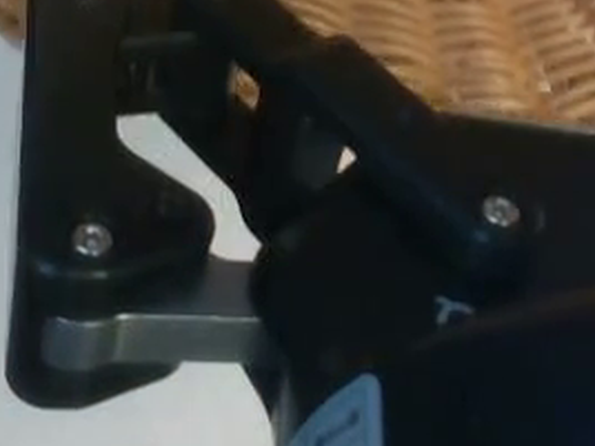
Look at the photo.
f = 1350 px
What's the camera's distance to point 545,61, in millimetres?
368 millimetres
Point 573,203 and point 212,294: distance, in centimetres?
4.1 centimetres
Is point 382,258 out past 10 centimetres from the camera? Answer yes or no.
yes
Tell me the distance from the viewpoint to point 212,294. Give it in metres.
0.151 metres
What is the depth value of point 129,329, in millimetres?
147 millimetres
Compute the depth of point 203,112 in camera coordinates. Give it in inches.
7.1 inches
